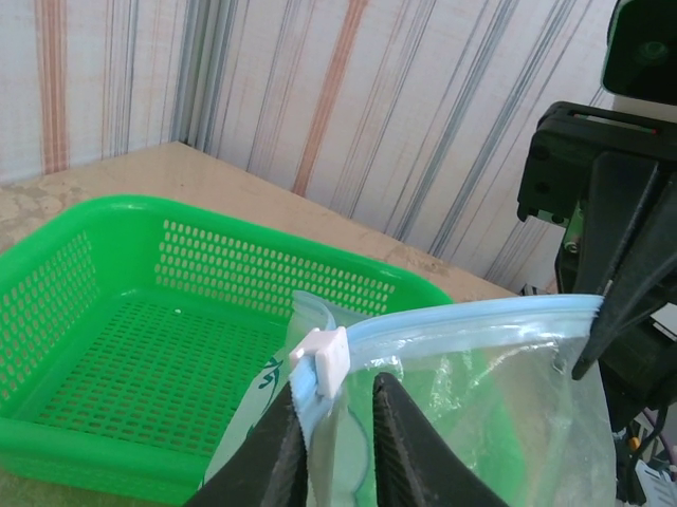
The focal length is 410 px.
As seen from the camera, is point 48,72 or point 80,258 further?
point 48,72

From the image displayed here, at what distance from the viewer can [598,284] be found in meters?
0.134

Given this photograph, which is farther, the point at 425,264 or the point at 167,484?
the point at 425,264

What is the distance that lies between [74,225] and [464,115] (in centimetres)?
59.9

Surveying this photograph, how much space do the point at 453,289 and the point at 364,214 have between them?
245 mm

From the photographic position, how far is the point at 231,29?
754 mm

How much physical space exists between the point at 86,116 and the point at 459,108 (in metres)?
0.591

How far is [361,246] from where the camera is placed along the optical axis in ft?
2.221

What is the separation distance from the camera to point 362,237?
71.0cm

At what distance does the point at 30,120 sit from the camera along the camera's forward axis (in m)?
0.535

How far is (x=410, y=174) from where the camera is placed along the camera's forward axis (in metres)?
0.759

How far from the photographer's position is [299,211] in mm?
712

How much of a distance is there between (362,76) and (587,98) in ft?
1.186

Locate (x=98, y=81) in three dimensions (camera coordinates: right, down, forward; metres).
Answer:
(-0.350, -0.252, 0.607)

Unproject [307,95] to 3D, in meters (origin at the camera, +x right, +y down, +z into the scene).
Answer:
(-0.050, -0.287, 0.760)

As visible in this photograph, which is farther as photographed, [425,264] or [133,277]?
[425,264]

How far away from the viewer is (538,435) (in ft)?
0.432

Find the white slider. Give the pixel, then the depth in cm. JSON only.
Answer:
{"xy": [319, 360], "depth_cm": 8.1}
